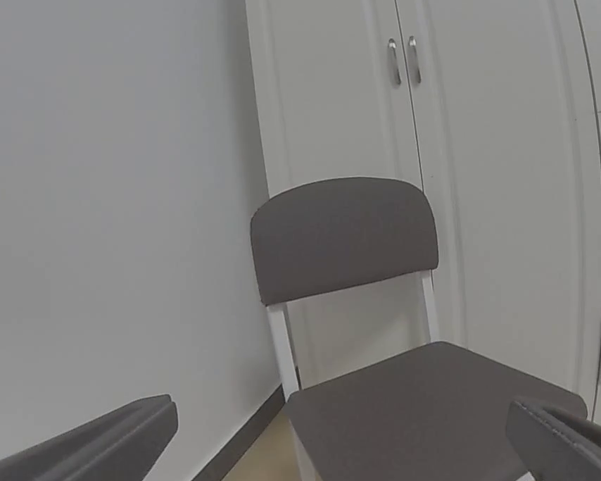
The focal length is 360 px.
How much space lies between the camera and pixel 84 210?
701 mm

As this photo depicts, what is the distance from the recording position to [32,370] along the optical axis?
0.567 metres

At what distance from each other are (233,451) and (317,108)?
1.011 m

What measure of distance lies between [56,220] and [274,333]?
47.4 cm

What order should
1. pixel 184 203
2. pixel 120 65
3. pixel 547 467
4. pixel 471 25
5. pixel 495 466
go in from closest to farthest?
pixel 547 467, pixel 495 466, pixel 471 25, pixel 120 65, pixel 184 203

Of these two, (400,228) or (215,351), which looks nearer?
(400,228)

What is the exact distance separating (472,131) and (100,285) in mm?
858

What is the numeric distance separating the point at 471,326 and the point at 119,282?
2.659ft

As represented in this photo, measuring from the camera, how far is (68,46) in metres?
0.653

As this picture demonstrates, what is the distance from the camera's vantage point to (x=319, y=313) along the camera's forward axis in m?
0.959

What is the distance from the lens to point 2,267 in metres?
0.540

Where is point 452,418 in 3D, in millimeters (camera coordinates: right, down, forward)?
(218, 264, 476)

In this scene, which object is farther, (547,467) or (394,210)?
(394,210)

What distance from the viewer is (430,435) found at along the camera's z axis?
1.492 feet

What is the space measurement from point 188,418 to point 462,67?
3.549 feet

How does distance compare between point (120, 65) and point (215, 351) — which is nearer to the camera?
point (120, 65)

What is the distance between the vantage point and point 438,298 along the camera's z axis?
815 millimetres

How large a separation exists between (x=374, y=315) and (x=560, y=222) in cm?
48.9

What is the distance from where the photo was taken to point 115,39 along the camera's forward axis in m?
0.763

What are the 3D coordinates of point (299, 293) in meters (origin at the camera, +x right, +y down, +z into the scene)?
(-0.003, 0.093, 0.643)

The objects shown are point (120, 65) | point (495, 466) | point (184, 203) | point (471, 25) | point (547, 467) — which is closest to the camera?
point (547, 467)

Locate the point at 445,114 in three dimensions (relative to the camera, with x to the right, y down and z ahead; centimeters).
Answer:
(31.1, -27.4, 72.6)

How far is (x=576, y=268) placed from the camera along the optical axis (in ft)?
2.179
